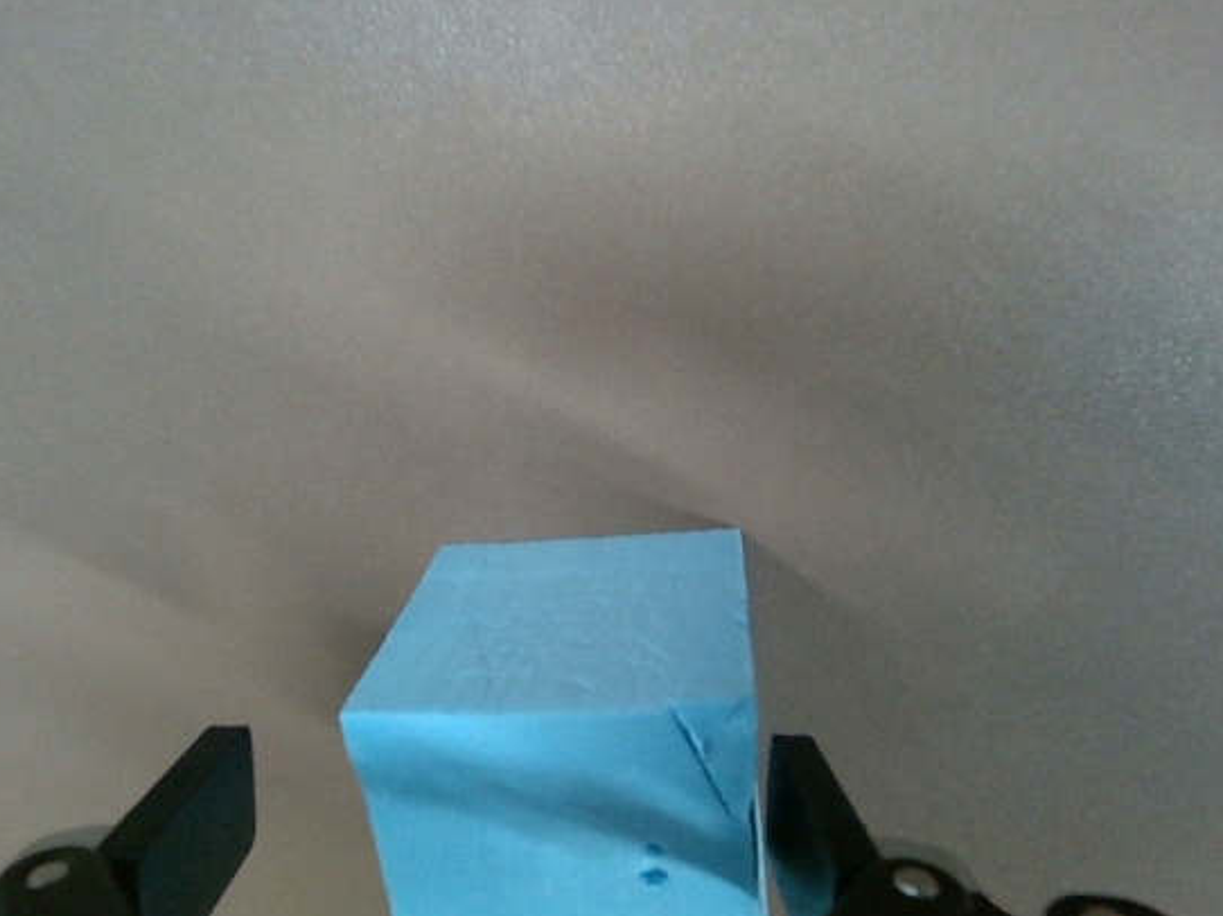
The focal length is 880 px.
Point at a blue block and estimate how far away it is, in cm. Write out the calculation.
Location: (551, 727)
Endpoints: (361, 779), (755, 755)
Apparent span = √((755 - 361)² + (779 - 755)²) = 395 px
True span ≈ 5.7 cm
Distance from the camera = focal length × true span / apparent span = 880 × 5.7 / 395 = 12.7 cm
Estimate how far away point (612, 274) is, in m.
0.156
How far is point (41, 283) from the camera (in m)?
0.172
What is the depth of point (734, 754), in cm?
12.0
